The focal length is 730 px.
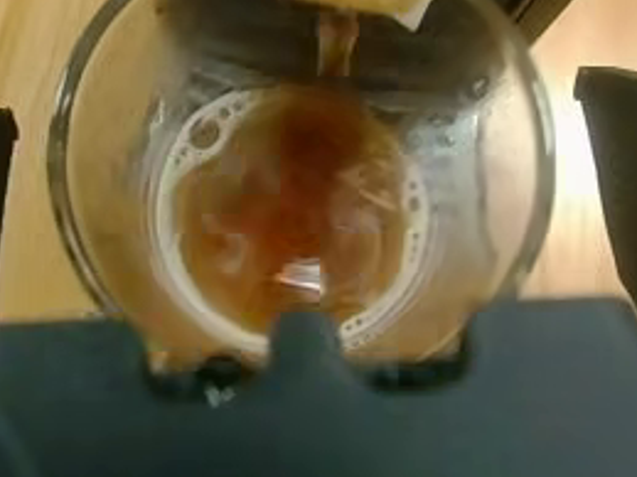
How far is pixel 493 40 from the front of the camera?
0.11m

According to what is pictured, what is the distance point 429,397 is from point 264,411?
0.46 inches

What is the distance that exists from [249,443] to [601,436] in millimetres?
24

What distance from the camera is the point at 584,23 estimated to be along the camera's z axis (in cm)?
22.7

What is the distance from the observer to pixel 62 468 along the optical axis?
1.95 inches

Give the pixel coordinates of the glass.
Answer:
[303, 170]

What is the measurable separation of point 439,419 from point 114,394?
2.3cm

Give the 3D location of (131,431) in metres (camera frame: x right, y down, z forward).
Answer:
(-0.013, 0.013, 0.051)

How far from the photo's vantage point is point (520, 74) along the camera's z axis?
106 mm

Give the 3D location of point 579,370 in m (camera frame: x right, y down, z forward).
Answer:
(0.019, 0.009, 0.055)

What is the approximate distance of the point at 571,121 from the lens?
0.22 metres

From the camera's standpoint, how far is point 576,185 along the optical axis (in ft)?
0.72

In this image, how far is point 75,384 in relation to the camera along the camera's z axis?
5.4 centimetres

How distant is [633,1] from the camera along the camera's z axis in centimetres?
22.9

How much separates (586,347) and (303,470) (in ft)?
0.08
